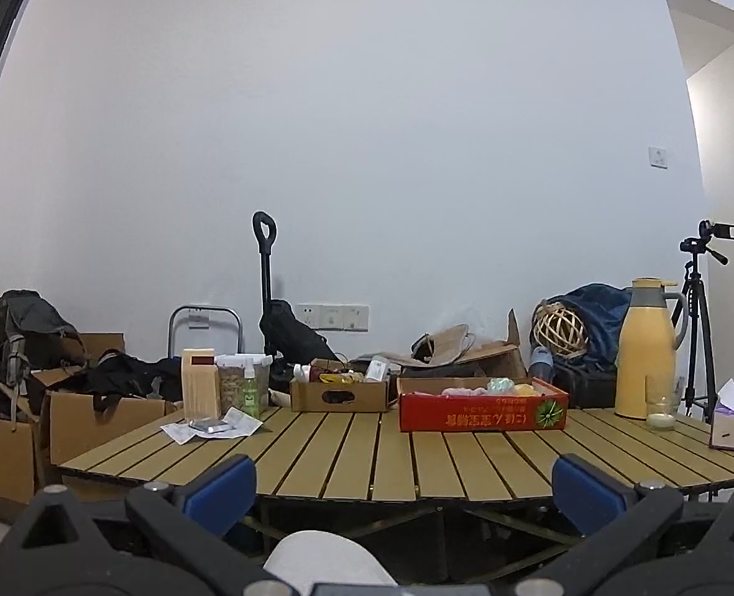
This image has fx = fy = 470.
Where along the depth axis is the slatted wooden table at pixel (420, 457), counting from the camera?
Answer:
0.67 metres.
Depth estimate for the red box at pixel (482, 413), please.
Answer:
0.82 metres.
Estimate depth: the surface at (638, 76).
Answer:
1.59 metres.
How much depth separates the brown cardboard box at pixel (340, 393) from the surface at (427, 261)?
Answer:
0.61 metres.
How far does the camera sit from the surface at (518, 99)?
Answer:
1.62 metres.
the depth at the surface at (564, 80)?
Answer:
1.61 metres.
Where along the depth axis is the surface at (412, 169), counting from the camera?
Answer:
1.64 metres.
